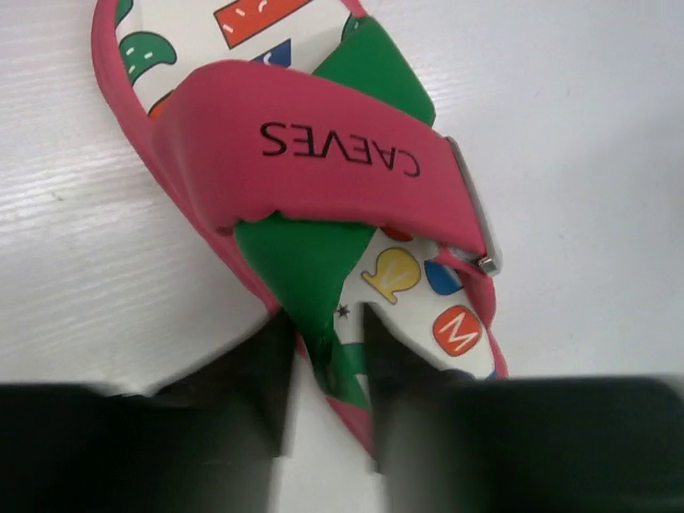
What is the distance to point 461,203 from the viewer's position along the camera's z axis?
129 mm

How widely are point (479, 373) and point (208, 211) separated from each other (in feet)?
0.483

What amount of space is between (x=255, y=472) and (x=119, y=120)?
136 millimetres

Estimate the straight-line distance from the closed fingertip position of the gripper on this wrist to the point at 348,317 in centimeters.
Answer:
2.5

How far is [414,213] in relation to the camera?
0.115 metres

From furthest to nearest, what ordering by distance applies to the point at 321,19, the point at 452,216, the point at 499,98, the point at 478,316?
the point at 499,98
the point at 478,316
the point at 321,19
the point at 452,216

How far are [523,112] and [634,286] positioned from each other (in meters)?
0.142

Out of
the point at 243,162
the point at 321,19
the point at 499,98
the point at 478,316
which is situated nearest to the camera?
the point at 243,162

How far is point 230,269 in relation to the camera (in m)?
0.186

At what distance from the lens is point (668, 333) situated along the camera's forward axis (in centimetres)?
28.9

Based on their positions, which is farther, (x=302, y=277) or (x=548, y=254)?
(x=548, y=254)

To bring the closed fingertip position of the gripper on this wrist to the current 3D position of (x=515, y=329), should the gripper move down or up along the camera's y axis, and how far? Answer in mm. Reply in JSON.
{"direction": "down", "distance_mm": 23}

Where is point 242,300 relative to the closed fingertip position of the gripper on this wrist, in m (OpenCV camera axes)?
(-0.041, 0.001, 0.042)

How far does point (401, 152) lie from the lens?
12.0 centimetres

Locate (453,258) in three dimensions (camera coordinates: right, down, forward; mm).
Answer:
(34, -1, 132)

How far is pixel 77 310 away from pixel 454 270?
160 mm

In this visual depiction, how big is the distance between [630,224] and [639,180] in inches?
1.11

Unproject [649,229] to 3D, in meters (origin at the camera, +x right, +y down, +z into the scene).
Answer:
(0.197, -0.021, 0.267)

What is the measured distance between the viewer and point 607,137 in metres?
0.245

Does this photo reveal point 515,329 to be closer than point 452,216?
No

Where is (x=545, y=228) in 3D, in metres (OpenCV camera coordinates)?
(0.116, -0.020, 0.241)

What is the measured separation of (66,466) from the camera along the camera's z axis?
0.032m

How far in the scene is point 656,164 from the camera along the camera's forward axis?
0.261 m

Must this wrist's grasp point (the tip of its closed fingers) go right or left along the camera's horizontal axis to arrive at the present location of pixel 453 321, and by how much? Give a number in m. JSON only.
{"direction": "right", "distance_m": 0.054}

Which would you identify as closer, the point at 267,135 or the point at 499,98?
the point at 267,135

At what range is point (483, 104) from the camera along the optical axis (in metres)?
0.216

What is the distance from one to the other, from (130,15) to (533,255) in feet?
0.728
